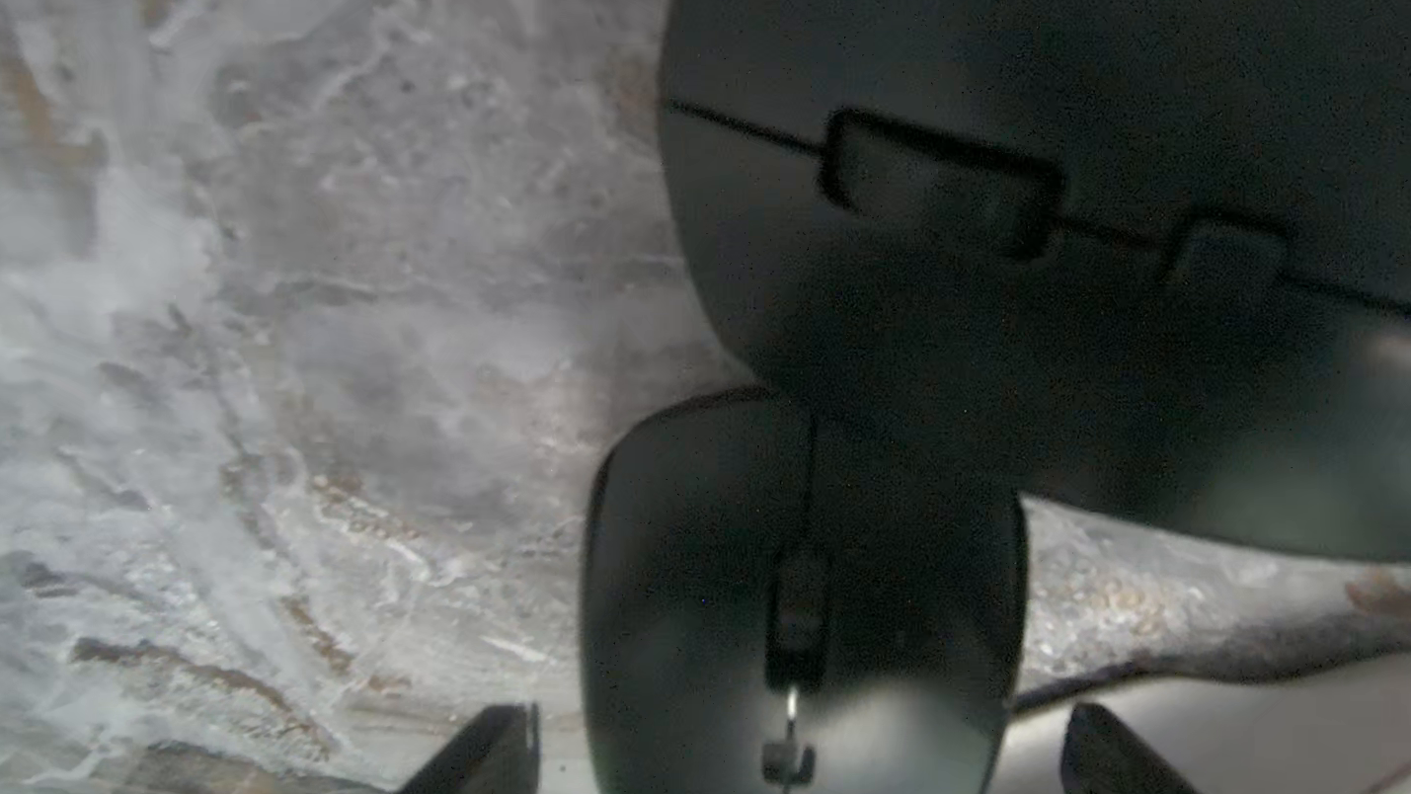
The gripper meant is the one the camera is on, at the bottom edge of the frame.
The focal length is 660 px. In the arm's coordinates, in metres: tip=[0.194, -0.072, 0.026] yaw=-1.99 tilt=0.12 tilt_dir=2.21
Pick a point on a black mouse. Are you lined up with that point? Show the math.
Black mouse: pixel (804, 661)
Going straight down, the gripper lands at: (800, 749)
Gap right in the image ≈ 0.000 m
Gap up in the image ≈ 0.026 m
Image right, in the arm's axes = (cos(yaw), sin(yaw)) = (cos(-1.99), sin(-1.99)) = (-0.407, -0.913)
Image up, in the arm's axes = (-sin(yaw), cos(yaw)) = (0.913, -0.407)
Move = gap right × image right + gap up × image up = 0.000 × (-0.407, -0.913) + 0.026 × (0.913, -0.407) = (0.024, -0.011) m
Target = tip + move = (0.194, -0.072) + (0.024, -0.011) = (0.218, -0.083) m
Length of the move = √(0.024² + (-0.011)²) = 0.026 m
Lined up (within 0.02 m)? 0.026 ≥ 0.02, so no
